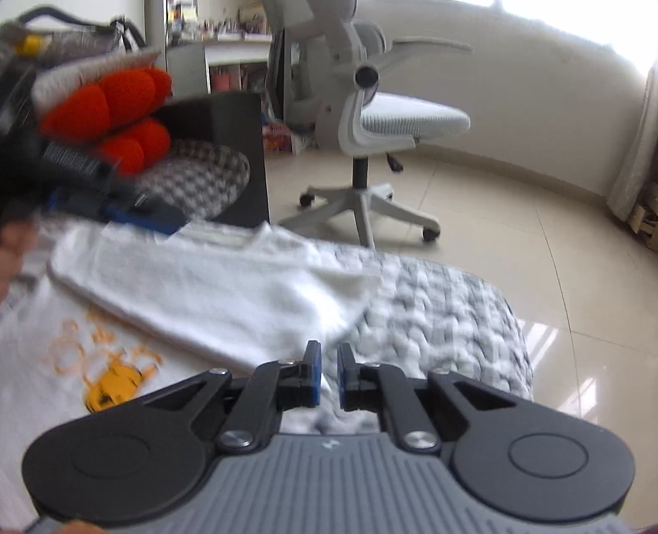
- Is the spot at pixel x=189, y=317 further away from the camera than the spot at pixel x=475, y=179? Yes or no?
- No
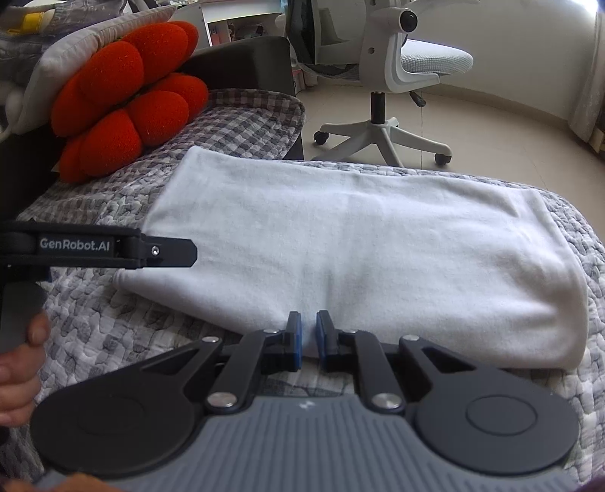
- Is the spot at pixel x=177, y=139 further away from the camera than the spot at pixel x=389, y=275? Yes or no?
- Yes
